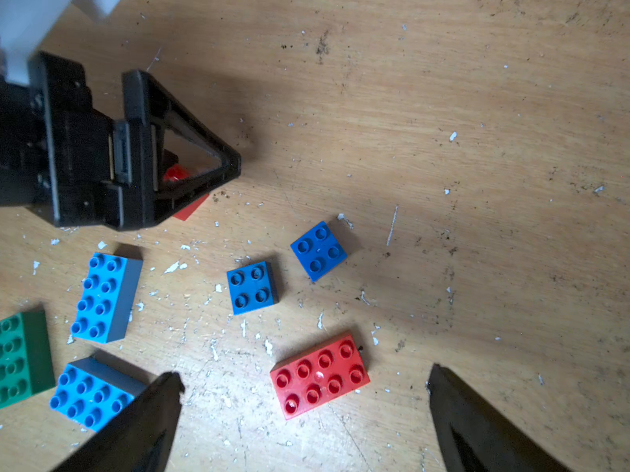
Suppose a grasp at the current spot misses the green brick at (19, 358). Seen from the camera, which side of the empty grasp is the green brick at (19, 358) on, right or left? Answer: left
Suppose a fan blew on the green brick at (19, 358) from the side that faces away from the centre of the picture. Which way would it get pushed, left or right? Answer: right
